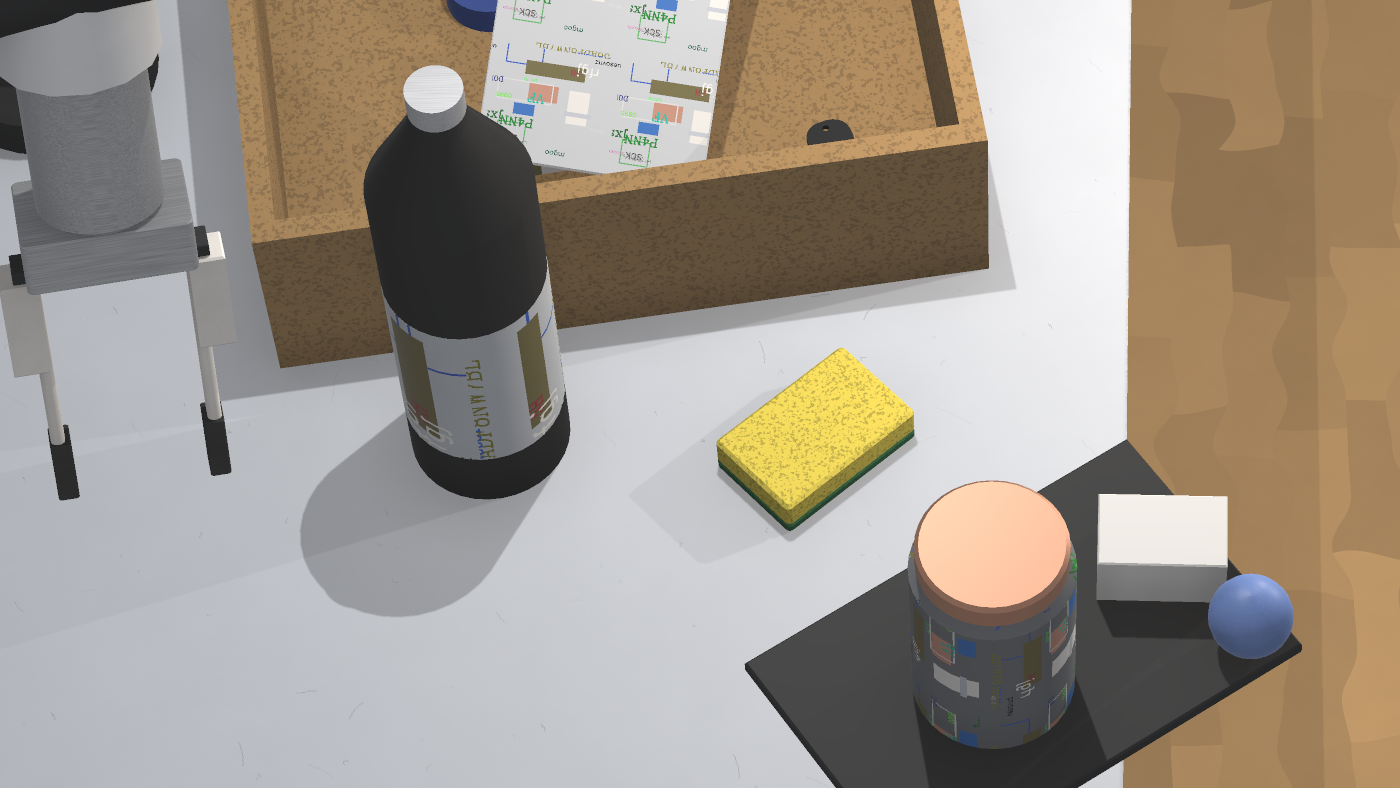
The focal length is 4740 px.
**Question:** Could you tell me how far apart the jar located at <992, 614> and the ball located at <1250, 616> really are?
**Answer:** Roughly 0.15 meters.

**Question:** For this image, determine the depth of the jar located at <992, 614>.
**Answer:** Roughly 2.11 meters.

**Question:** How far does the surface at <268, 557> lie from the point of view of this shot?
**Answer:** Roughly 2.58 meters.

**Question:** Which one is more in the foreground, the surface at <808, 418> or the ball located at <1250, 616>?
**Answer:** The ball located at <1250, 616>.

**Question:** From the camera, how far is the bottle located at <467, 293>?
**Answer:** Roughly 2.43 meters.

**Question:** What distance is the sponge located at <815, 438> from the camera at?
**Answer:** Roughly 2.57 meters.

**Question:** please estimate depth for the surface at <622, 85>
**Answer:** Roughly 2.64 meters.

